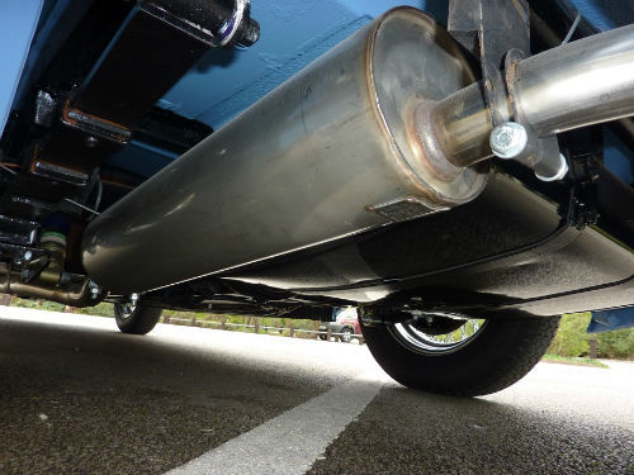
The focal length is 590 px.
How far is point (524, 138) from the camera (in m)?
0.84
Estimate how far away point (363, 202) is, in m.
0.91
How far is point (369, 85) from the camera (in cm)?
86.1
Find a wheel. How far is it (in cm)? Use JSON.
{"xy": [459, 352], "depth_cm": 184.8}
